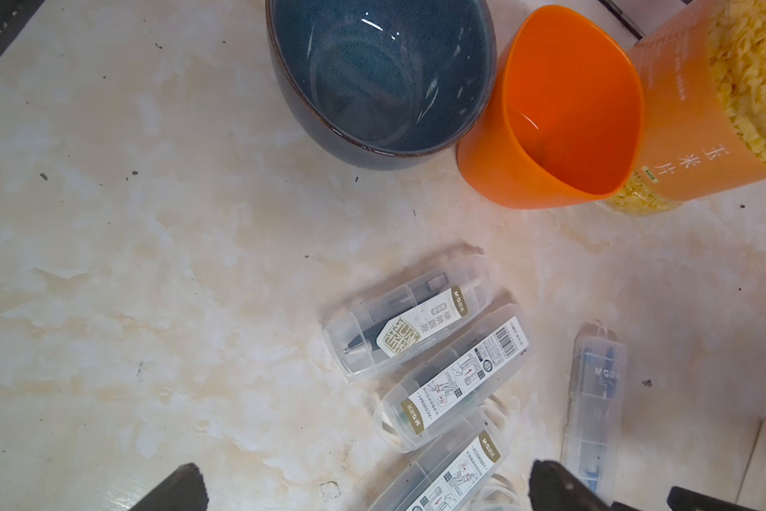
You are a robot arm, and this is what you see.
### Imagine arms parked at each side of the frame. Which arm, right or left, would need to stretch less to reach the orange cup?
right

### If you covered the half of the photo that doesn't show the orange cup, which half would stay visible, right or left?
right

